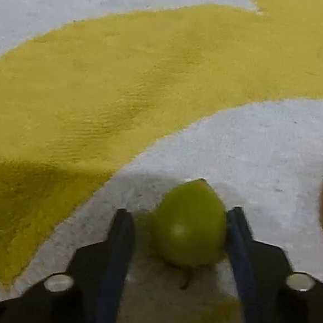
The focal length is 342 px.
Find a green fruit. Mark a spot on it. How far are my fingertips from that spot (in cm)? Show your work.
Where the fingertips would meet: pixel (178, 219), depth ≈ 13.1 cm
Green fruit: pixel (189, 230), depth ≈ 11.0 cm
Ahead = object depth - fingertip depth = 11.0 - 13.1 = -2.1 cm
Right of the fingertips ≈ 0.4 cm
Down from the fingertips ≈ -0.2 cm
Distance = √(ahead² + right² + down²) = √((-2.1)² + 0.4² + (-0.2)²) = 2.1 cm
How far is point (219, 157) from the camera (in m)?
0.138
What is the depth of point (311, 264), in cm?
12.5
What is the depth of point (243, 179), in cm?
13.6
